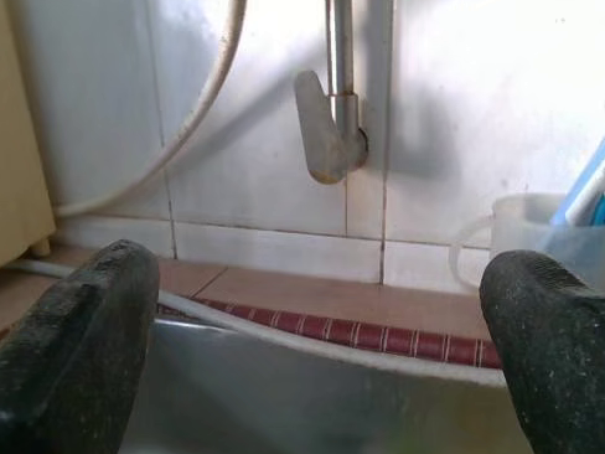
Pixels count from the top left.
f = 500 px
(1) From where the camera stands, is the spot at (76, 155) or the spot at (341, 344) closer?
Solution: spot at (341, 344)
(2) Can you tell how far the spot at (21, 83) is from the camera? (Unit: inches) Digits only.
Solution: 16.4
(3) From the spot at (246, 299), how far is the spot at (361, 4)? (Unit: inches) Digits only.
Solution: 8.9
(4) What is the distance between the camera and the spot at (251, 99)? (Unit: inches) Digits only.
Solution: 15.3
